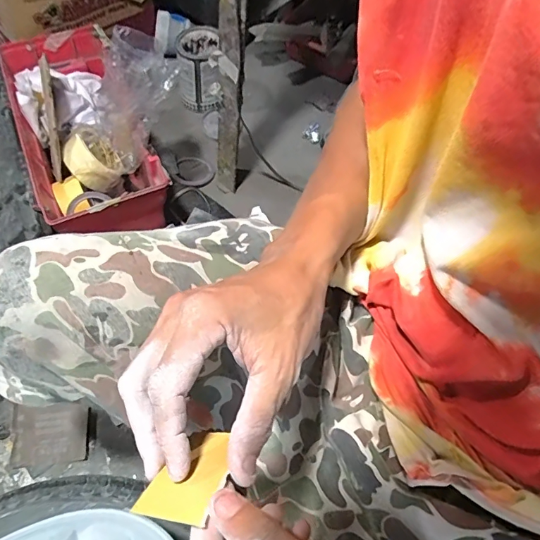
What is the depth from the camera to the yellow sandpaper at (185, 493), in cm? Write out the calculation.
Edge pixels: (214, 432), (169, 522)
Physical size across the view ~ 5.7 cm
Apparent size = sqrt((214 - 169)**2 + (522 - 432)**2) = 101 px
Focal length ~ 430 px
Distance from the camera = focal length * physical size / apparent size = 430 * 5.7 / 101 = 24.3 cm
